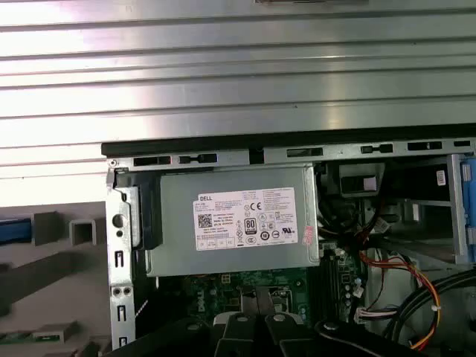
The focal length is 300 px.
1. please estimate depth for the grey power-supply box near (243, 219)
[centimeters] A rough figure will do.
22 cm.
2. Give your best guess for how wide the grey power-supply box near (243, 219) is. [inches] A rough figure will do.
3 in.
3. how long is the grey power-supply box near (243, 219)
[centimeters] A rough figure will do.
12 cm.
